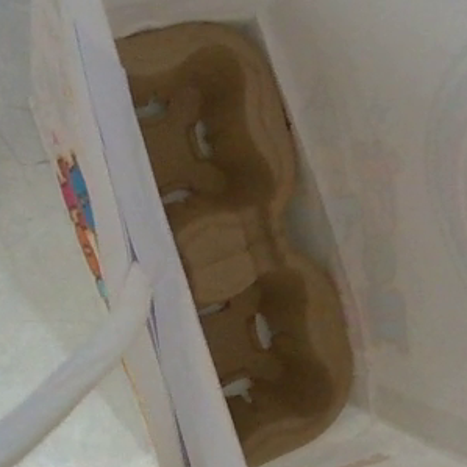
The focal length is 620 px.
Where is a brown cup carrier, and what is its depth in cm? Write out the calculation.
Pixel: (208, 103)
Endpoints: (185, 25), (305, 442)
Size in the image = √((305 − 185)² + (442 − 25)²) = 434 px
Real size ≈ 21.4 cm
Distance = focal length × real size ÷ size in the image = 620 × 21.4 ÷ 434 = 30.6 cm
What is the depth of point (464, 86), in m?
0.224
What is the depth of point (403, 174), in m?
0.266
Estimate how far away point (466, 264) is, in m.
0.248
